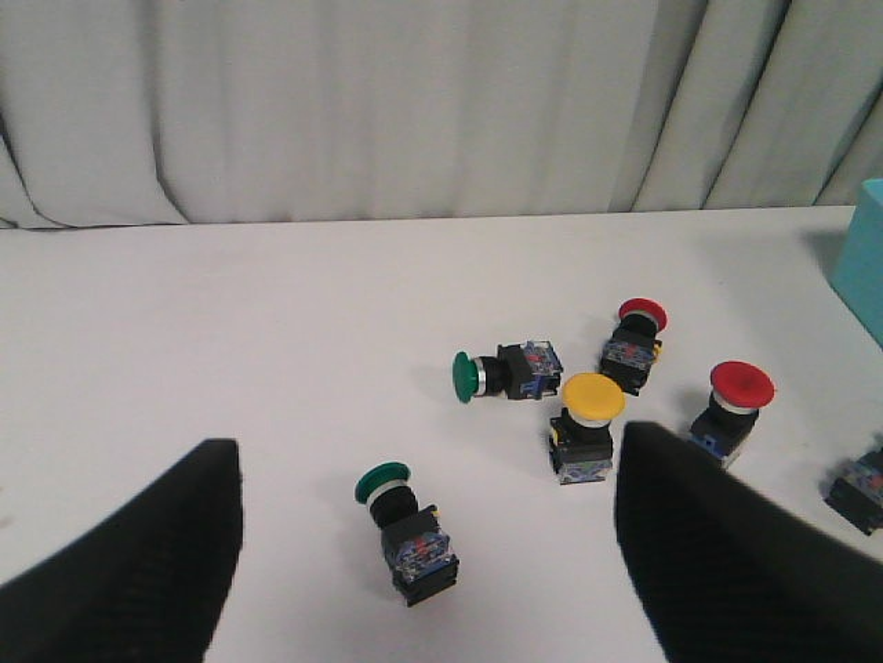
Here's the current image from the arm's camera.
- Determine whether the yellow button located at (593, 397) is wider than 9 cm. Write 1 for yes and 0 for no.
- 0
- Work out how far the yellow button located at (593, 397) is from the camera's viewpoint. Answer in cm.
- 41.9 cm
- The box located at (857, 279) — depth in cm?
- 59.2 cm
